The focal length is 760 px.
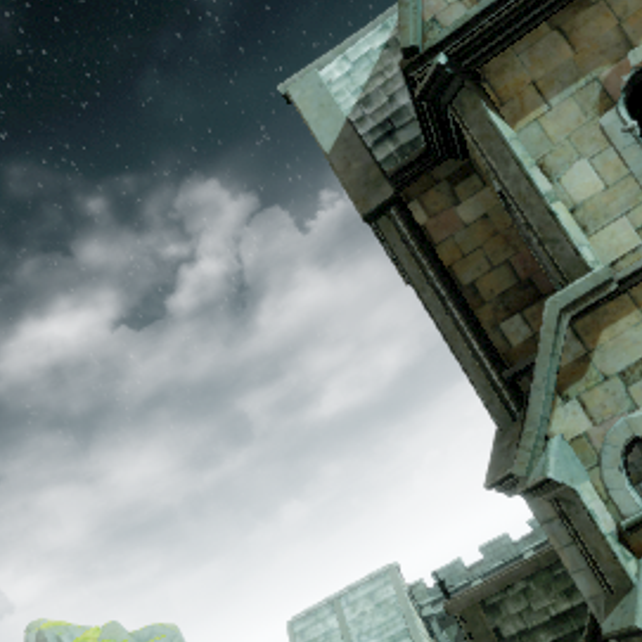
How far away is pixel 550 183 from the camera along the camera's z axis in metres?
11.1

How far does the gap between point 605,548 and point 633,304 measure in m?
3.28

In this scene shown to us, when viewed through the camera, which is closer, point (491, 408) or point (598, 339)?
point (598, 339)

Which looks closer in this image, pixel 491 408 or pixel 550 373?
pixel 550 373

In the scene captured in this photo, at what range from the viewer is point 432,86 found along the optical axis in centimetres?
1170

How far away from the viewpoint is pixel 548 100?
37.4ft

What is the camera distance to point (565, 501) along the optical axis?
1011 cm

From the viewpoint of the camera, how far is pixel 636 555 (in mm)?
9702

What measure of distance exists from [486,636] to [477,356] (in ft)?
36.8

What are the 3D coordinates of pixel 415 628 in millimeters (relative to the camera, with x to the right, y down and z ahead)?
(5759, 18841, 43557)

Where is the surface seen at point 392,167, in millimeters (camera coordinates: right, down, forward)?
(1237, -2563, 14275)

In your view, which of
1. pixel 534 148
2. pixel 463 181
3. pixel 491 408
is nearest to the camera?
pixel 534 148

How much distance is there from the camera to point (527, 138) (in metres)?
11.4

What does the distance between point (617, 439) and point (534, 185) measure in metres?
3.63

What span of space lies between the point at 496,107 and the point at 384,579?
40841 mm

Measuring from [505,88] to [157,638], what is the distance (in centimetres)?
4888

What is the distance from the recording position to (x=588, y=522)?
987 cm

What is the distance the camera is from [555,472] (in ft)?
32.2

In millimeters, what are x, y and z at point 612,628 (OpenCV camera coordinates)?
(3787, 4022, 9341)

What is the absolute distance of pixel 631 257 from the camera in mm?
10609

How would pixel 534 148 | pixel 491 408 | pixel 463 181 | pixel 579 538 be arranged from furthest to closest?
pixel 463 181, pixel 491 408, pixel 534 148, pixel 579 538

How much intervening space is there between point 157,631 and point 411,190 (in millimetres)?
46989

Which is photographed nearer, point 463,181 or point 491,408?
point 491,408
